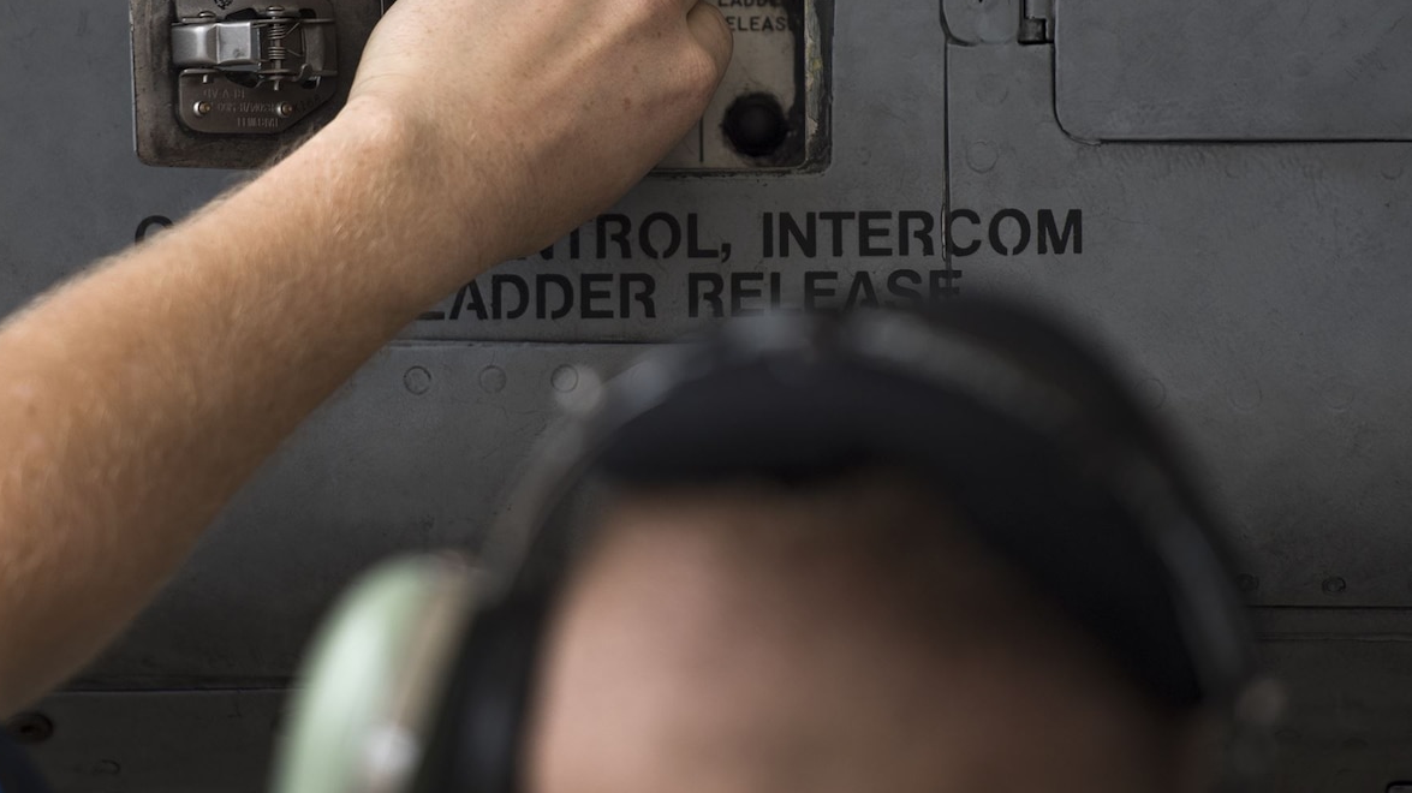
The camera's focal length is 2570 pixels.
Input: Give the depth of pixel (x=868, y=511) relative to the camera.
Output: 52.3 cm.
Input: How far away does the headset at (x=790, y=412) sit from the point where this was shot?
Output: 52.4 cm.
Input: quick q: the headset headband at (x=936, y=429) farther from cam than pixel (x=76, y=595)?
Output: No.
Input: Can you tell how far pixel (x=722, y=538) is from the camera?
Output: 52.3 cm.
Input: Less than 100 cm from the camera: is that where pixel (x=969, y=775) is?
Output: Yes.
